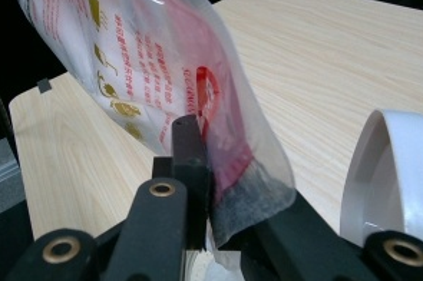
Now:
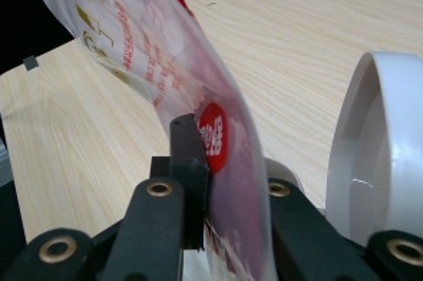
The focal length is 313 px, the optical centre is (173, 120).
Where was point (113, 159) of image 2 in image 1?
[125, 185]
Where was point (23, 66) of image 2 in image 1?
[37, 89]
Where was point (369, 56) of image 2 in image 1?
[379, 113]
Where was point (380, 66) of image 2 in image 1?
[390, 124]
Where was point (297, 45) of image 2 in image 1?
[305, 73]
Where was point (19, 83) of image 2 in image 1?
[32, 106]
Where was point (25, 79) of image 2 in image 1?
[38, 102]
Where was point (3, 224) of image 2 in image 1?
[14, 246]
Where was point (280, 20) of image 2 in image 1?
[288, 48]
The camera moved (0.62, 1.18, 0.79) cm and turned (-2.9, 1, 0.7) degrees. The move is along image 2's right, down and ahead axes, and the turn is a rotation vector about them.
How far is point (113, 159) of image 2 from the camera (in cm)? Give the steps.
In image 1: (125, 185)
Lens distortion: small
With the camera's turn undone = (125, 185) rotated by (2.9, -1, -0.7) degrees = (121, 169)
Disparity in y = 169 - 159 = 10 px
Pixels from centre = 169 - 120 = 49 px
Depth = (focal length × move down - pixels from centre × move ahead) / disparity = (313 × 1.18 - 49 × 0.79) / 10 = (369.34 - 38.71) / 10 = 330.63 / 10 = 33.1 cm
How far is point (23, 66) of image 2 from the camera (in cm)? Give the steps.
In image 1: (37, 89)
Lens distortion: small
With the camera's turn undone = (37, 89) rotated by (2.9, -1, -0.7) degrees = (29, 74)
Disparity in y = 74 - 66 = 8 px, too small to triangulate
Depth by eye ≈ 53.6 cm
